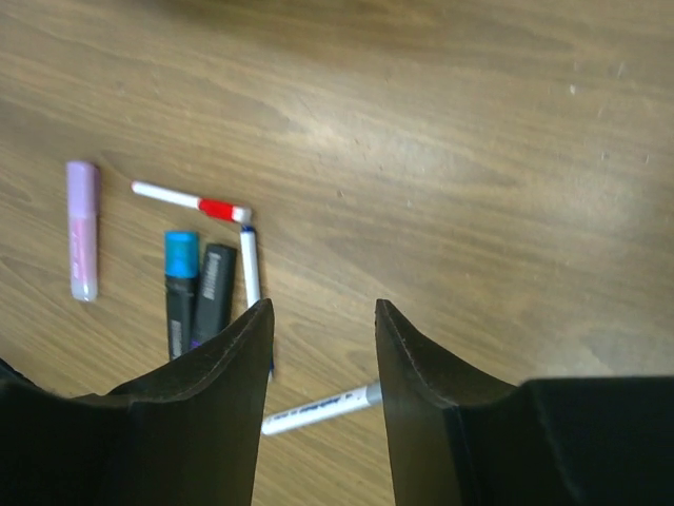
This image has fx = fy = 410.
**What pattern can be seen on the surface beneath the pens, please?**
Streaky brown wood grain

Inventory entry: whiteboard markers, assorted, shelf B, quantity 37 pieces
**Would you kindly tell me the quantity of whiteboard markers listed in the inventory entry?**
The inventory entry lists 37 pieces.

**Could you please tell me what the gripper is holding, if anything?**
The gripper's fingers are open and don't appear to be holding anything.

**Which has the larger depth value, pixel (257,342) or the grey-capped pen at (317,409)?**
the grey-capped pen at (317,409)

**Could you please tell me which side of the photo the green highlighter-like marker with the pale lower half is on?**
The marker with the pale lower half is on the left side, but it is purple and pink rather than green.

